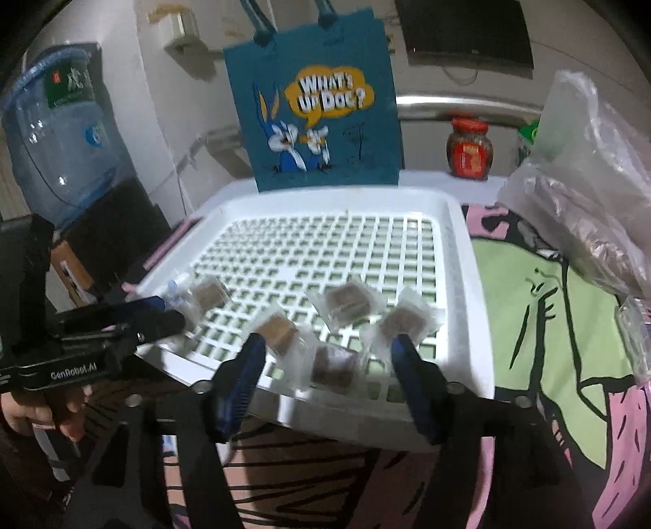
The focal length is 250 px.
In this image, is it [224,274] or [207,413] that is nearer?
[207,413]

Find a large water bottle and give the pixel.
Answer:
(61, 134)

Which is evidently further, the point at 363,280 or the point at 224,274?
the point at 224,274

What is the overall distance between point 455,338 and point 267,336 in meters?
0.122

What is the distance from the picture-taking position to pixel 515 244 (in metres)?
0.213

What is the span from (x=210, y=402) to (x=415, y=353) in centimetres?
7.9

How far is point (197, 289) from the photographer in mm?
204

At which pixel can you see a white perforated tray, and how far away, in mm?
[467,285], 148 mm

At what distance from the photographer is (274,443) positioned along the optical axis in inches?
4.96

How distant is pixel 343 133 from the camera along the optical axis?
0.342 metres

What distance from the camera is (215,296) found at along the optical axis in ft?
0.672

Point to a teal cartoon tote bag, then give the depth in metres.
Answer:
(317, 113), 0.335 metres

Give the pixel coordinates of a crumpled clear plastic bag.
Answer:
[590, 204]

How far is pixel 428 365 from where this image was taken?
8.6 centimetres

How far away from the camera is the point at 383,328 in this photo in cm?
14.4

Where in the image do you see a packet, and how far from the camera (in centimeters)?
(333, 363), 13.3 centimeters

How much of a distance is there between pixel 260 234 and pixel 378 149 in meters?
0.216

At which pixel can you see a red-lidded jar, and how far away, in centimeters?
(470, 149), 31.5 centimeters

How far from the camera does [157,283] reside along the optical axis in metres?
0.233

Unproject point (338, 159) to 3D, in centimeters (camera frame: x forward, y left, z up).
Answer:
(37.1, -1.7, 18.2)

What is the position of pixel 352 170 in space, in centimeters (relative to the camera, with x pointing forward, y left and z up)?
(37.3, -3.9, 16.2)

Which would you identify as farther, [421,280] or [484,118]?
[484,118]

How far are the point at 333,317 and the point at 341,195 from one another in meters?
0.178
